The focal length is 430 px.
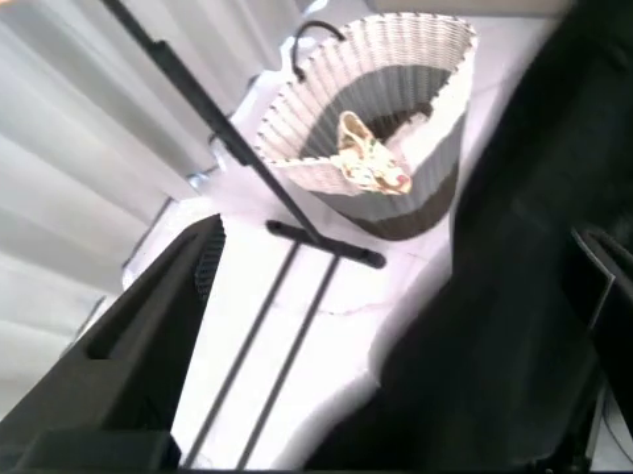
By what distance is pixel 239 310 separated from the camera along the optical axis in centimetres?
129.9

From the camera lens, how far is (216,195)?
1541 millimetres

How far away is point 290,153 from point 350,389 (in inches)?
23.75

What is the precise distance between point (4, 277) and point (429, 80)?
4.142ft

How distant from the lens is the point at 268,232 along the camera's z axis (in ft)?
4.570

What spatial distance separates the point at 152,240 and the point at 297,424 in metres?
0.839

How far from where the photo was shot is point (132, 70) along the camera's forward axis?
122.6 cm

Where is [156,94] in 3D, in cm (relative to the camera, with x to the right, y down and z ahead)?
(-49.9, -45.0, 138.7)

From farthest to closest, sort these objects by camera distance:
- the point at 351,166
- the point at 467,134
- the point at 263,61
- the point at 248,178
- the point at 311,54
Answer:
the point at 263,61 → the point at 248,178 → the point at 467,134 → the point at 311,54 → the point at 351,166

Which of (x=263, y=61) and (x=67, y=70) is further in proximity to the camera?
(x=263, y=61)

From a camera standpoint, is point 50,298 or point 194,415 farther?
point 50,298

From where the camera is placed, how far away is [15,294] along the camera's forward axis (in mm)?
1278

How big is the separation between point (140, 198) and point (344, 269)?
769 millimetres

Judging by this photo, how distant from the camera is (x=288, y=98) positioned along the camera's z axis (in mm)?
985

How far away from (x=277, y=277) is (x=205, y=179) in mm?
529

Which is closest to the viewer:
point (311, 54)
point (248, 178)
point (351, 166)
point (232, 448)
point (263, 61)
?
point (351, 166)

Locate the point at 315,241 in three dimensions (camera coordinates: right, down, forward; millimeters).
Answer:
(2, 14, 1257)

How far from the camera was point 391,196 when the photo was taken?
95.0cm

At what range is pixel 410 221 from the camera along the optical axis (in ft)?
3.627

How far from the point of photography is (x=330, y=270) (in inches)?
49.17

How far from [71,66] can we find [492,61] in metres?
1.265

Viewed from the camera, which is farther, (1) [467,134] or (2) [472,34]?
(1) [467,134]

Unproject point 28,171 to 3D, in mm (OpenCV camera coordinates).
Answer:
(-774, -177, 1216)
